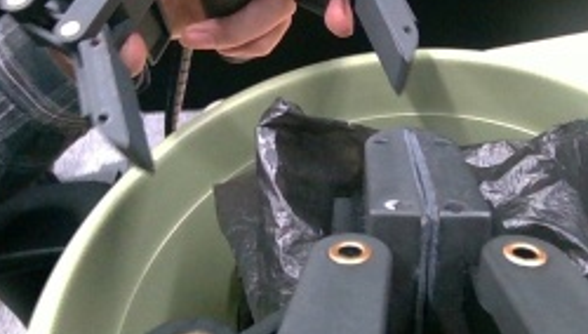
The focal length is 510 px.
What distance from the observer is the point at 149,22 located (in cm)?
20.9

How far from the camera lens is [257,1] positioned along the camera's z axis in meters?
0.24

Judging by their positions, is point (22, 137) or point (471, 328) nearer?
point (471, 328)

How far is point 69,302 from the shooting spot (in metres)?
0.17

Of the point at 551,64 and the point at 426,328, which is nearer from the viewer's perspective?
the point at 426,328

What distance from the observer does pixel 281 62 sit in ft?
4.15

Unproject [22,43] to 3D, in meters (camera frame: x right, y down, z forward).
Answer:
(-0.154, -0.072, 0.308)

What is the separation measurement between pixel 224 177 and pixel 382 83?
0.08 m

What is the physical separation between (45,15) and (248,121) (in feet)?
0.29

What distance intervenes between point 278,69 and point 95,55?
3.709ft

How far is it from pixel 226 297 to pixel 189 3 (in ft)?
0.46

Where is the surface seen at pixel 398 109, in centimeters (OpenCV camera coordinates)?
(5.0, -2.8, 24.0)

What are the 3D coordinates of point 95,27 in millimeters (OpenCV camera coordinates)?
(-65, -46, 173)

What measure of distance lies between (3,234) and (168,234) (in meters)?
0.35

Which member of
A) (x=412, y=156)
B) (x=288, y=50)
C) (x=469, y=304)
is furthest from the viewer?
(x=288, y=50)

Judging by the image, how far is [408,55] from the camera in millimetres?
162

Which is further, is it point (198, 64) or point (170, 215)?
point (198, 64)

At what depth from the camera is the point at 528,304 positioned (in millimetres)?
60

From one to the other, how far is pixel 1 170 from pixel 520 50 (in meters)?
0.49

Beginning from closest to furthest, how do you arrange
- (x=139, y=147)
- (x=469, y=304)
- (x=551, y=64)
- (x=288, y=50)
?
1. (x=469, y=304)
2. (x=139, y=147)
3. (x=551, y=64)
4. (x=288, y=50)

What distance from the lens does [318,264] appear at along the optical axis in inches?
2.75

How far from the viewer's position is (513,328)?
0.06 meters

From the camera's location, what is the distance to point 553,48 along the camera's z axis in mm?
525
